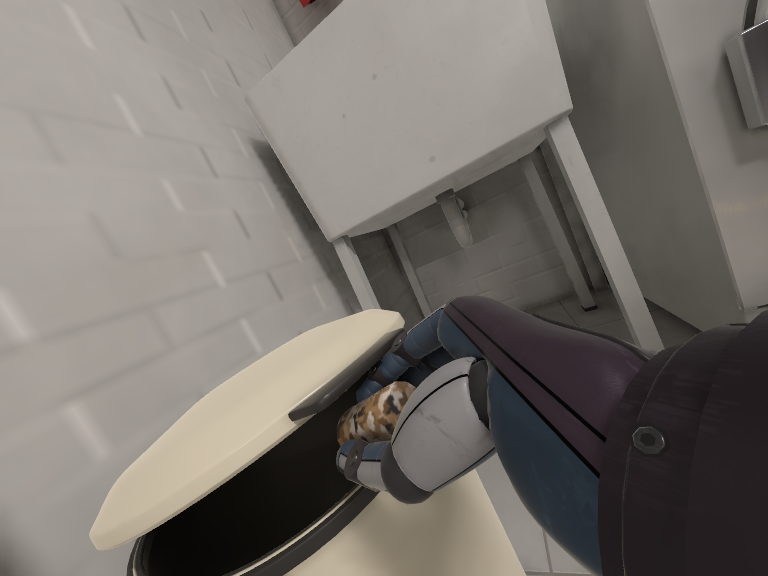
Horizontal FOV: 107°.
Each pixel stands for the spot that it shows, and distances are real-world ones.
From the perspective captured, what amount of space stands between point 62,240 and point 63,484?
248mm

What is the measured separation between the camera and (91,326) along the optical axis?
31.1 cm

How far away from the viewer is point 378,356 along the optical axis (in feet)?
0.481

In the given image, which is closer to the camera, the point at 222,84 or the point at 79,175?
the point at 79,175

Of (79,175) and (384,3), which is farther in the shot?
(384,3)

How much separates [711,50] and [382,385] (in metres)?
0.628

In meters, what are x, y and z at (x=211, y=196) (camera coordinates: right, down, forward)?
(-0.312, -0.166, 0.512)

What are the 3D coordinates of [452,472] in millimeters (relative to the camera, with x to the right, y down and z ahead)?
(18, 49, 75)

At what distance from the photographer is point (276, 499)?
0.325 meters

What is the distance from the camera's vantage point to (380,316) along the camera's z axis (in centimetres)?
21.7

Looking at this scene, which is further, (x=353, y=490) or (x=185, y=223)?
(x=185, y=223)

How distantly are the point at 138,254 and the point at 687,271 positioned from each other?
3.062 ft

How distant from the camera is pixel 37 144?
12.87 inches

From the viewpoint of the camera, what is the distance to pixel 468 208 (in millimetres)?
1074

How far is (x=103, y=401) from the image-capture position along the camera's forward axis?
298 mm

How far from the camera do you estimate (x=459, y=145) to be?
1.645ft

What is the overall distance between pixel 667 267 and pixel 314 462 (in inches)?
31.30

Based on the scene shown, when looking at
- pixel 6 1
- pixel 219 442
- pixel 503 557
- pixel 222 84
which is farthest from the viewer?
pixel 222 84

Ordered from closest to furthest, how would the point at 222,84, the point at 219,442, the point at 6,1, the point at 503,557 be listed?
the point at 219,442, the point at 503,557, the point at 6,1, the point at 222,84

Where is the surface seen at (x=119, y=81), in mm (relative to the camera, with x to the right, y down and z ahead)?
(-411, -321, 440)

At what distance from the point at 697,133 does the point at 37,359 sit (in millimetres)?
850

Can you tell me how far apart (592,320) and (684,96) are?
0.595 m

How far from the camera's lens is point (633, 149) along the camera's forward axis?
0.561 meters
